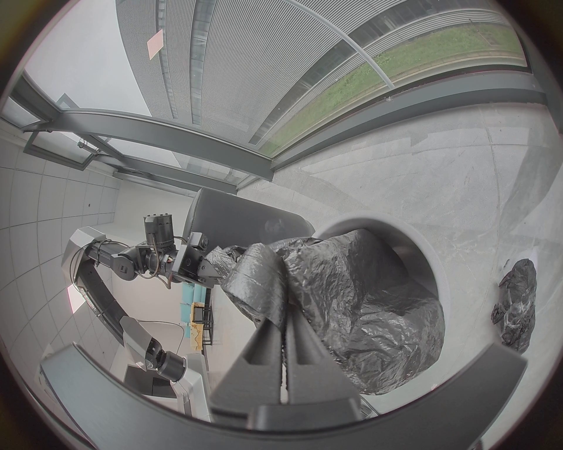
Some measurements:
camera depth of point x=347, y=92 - 37.4 centimetres.
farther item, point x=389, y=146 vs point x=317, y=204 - Point x=317, y=204.
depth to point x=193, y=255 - 22.5 centimetres.
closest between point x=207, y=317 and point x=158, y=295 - Point x=207, y=317.
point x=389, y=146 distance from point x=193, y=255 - 56.6 centimetres.
